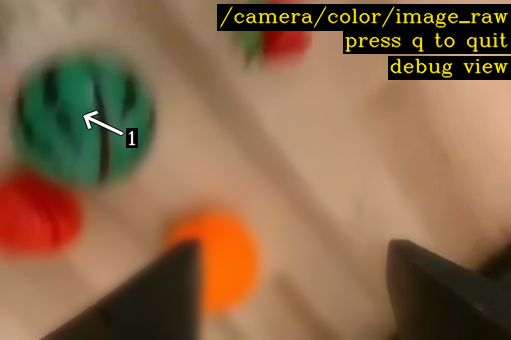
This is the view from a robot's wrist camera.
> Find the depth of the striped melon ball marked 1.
0.201 m
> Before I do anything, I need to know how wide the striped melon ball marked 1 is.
0.057 m
